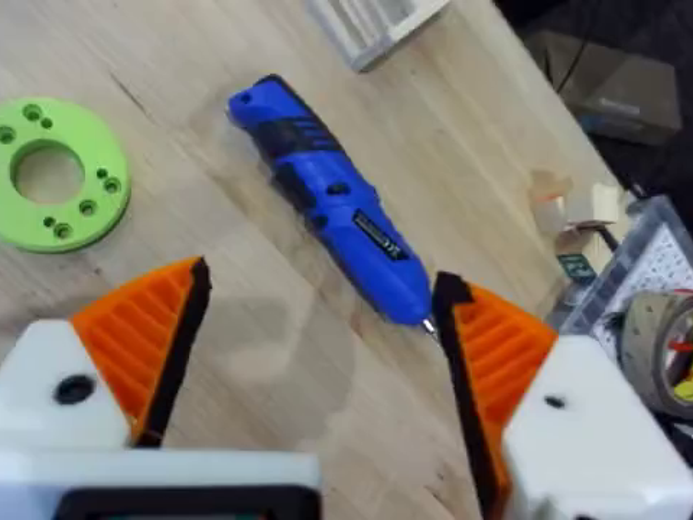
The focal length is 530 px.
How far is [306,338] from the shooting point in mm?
376

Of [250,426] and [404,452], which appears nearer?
[250,426]

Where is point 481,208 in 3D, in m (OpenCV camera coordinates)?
(0.115, -0.044, 0.462)

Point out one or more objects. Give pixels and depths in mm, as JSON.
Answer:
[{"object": "screwdriver", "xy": [327, 202], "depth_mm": 351}]

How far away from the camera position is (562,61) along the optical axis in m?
1.678

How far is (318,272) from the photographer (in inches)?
15.11

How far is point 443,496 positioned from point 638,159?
192.3cm

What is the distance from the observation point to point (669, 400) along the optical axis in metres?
0.460

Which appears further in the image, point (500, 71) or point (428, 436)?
point (500, 71)

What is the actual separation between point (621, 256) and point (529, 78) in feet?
0.601

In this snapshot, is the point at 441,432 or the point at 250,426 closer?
the point at 250,426

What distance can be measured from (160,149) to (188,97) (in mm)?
41

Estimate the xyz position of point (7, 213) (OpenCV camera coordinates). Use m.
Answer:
(-0.184, -0.026, 0.275)

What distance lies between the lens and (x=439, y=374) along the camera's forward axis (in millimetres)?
429

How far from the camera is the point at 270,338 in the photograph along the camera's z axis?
0.363 m

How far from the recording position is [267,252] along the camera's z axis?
366 mm

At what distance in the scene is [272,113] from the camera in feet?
1.109
